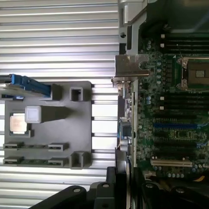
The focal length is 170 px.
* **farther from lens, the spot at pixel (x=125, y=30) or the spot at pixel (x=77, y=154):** the spot at pixel (x=77, y=154)
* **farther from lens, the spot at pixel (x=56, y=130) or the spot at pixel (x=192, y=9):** the spot at pixel (x=56, y=130)
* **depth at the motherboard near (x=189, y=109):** 37.0 centimeters
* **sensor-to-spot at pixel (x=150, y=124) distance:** 37.9 centimeters
